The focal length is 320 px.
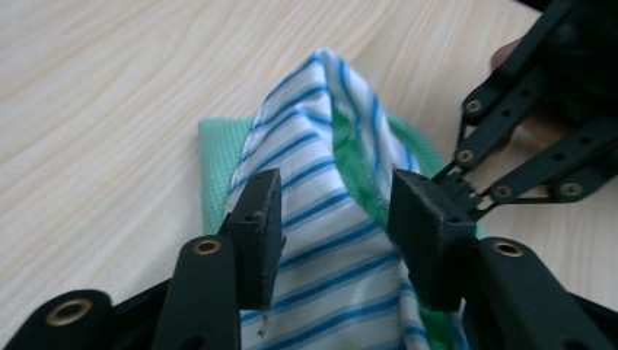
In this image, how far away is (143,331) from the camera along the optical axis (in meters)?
0.061

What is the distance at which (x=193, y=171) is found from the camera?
7.03 inches

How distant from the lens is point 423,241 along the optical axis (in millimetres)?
79

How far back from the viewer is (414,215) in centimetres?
8.4

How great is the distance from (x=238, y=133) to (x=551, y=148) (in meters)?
0.148

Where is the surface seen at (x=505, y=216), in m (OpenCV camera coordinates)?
(0.125, 0.026, 0.200)

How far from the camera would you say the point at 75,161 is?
0.169m

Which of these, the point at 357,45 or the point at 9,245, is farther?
the point at 357,45

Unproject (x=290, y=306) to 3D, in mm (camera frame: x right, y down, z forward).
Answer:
(-7, 49, 117)

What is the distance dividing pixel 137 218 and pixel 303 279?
9.9 cm

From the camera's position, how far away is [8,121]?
0.570ft

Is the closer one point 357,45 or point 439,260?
point 439,260

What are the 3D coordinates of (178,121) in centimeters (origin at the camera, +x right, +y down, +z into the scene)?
(-8.0, -3.3, 19.2)

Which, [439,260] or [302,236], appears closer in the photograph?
[439,260]

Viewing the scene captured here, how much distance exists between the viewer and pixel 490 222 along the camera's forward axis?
196 mm

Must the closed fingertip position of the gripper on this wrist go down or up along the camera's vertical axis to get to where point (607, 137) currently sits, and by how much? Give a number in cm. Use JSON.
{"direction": "up", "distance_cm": 2.1}

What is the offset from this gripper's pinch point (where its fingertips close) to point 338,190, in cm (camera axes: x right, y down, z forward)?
(0.1, -0.2, -0.5)

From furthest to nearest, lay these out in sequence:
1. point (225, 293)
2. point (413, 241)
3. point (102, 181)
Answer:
point (102, 181)
point (413, 241)
point (225, 293)

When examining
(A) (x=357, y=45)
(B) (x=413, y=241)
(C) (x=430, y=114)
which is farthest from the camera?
(A) (x=357, y=45)

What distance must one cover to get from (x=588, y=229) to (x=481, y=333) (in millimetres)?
206

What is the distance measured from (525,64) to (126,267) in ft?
0.646

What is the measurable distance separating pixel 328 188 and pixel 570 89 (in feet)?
0.343

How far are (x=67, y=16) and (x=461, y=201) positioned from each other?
0.276 m

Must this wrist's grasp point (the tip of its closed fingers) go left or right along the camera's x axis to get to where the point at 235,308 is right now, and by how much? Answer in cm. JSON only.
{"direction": "left", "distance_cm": 2.2}

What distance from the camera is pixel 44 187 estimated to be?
160 mm

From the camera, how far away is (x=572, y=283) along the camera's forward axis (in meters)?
0.186

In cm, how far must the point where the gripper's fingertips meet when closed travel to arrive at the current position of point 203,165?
9.1
